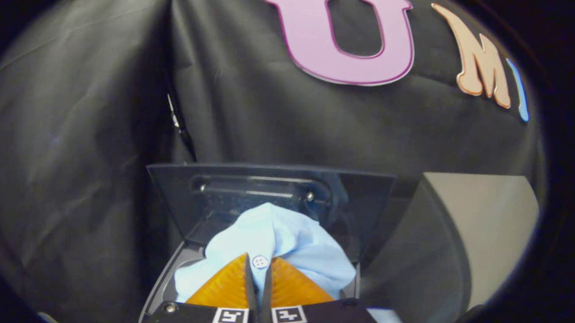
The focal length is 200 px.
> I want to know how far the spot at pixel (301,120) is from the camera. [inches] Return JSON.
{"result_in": 17.4}
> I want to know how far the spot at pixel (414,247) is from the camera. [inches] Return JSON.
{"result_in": 7.6}
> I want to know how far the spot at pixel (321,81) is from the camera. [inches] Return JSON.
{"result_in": 14.9}
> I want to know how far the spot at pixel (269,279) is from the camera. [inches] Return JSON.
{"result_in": 3.7}
